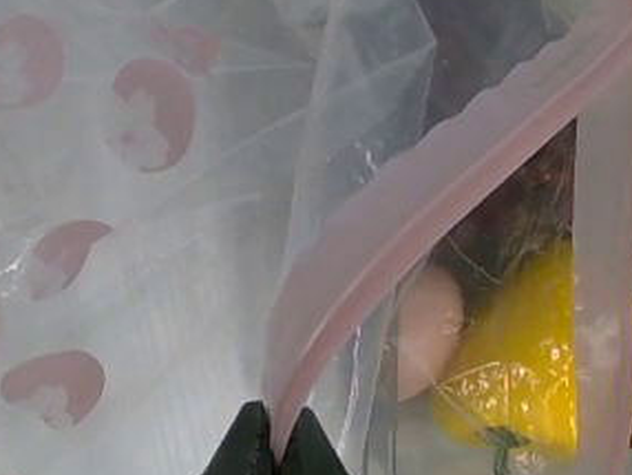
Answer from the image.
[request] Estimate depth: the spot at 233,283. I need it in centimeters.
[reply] ~35.5 centimeters
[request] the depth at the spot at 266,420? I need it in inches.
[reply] ~5.1 inches
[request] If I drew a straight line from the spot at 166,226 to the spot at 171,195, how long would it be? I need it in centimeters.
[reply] ~1.2 centimeters
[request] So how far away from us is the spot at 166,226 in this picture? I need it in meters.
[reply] ~0.348 meters
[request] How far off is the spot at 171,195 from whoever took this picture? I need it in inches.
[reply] ~13.7 inches
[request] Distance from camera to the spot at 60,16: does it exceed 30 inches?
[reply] No
